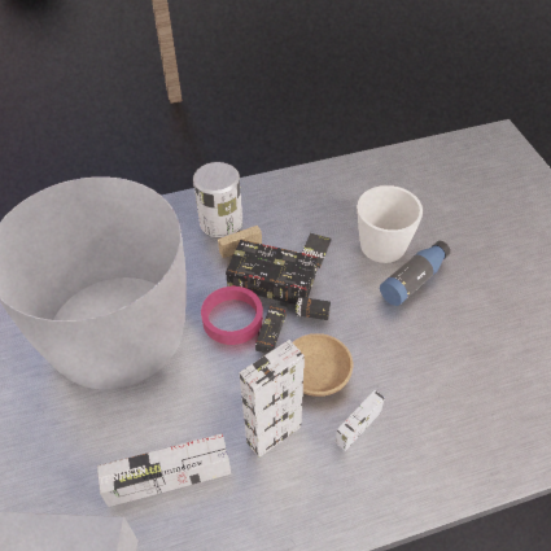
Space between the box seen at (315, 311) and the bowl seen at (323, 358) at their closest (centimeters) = 4.4
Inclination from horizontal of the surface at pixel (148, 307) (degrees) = 88
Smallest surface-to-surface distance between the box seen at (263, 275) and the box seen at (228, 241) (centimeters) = 0.9
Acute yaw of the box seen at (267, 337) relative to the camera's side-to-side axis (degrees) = 73
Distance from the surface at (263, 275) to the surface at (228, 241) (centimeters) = 9.9
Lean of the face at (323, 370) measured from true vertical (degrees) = 90
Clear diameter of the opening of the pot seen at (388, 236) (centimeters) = 9.4
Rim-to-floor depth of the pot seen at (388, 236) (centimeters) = 8.4
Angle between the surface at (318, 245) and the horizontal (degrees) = 1
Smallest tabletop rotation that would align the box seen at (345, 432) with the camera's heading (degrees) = 44
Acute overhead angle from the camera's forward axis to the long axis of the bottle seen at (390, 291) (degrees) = 47
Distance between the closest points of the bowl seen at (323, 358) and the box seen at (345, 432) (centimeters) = 4.0
